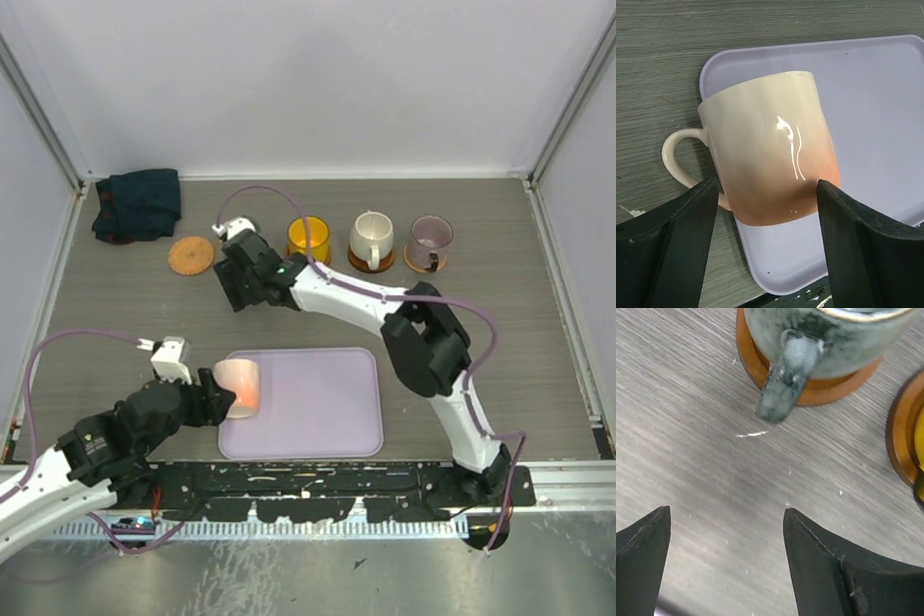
- the orange-tan coaster @ x=832, y=387 lateral displacement from the jaws: Right: 76 millimeters.
- the grey-green cup @ x=825, y=325 left or right of hand: Right.
- the dark brown coaster @ x=899, y=428 left/right of gripper: Right.
- end effector advance needed to reach the dark brown coaster @ x=899, y=428: 76 millimeters.
- forward reach from the gripper tips to the grey-green cup @ x=825, y=325: 45 millimeters.
